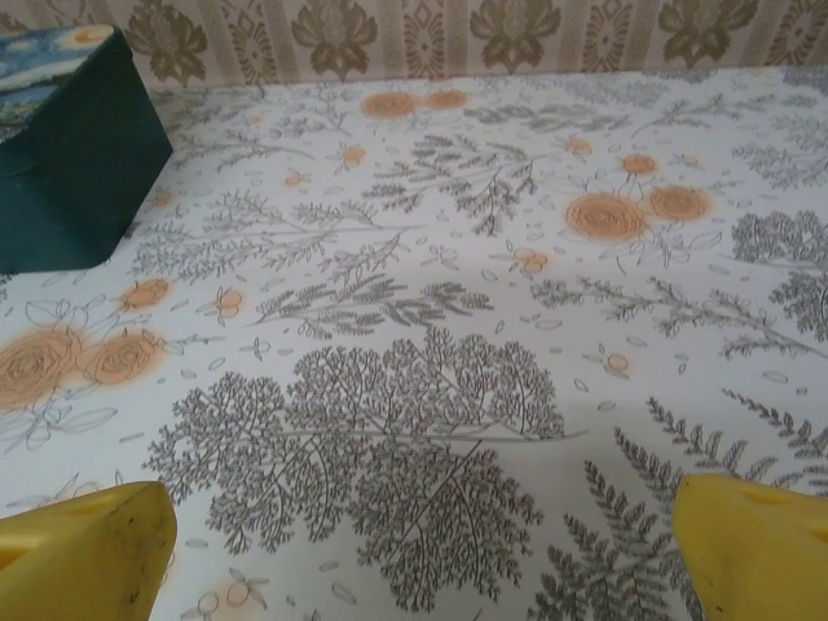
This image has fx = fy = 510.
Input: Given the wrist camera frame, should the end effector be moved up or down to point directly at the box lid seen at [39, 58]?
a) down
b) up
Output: b)
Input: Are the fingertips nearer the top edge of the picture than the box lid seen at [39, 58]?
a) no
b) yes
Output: a)
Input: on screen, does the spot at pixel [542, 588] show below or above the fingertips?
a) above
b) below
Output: b)
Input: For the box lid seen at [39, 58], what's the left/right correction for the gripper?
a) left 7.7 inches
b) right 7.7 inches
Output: a)
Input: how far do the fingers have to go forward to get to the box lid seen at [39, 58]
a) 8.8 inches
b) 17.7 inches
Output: a)
